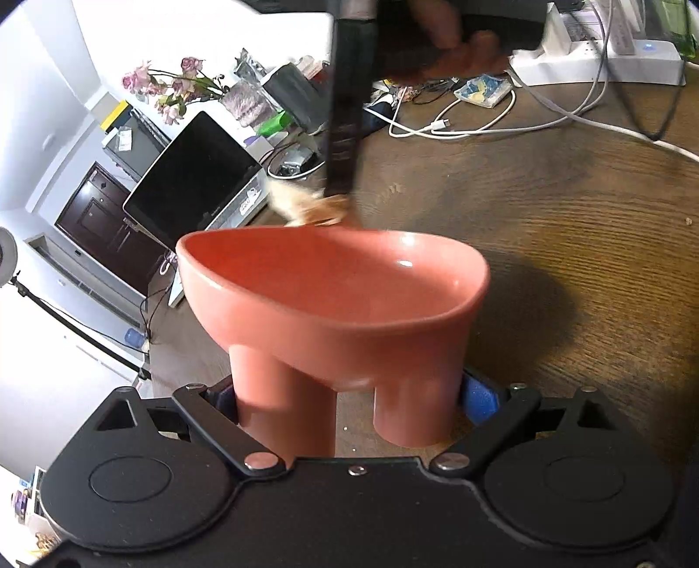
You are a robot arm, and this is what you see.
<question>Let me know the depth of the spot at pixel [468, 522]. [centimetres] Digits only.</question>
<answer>4.2</answer>
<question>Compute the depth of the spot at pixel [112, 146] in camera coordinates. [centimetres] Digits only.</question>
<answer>178.3</answer>
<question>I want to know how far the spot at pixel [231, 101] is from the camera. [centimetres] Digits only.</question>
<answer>86.6</answer>
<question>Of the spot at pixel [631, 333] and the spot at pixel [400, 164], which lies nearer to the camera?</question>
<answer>spot at pixel [631, 333]</answer>
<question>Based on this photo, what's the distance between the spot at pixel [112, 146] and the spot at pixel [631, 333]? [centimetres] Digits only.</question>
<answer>283.0</answer>
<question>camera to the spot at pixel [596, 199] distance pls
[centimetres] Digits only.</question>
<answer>16.6</answer>
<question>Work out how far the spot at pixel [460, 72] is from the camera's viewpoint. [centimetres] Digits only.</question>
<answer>15.1</answer>
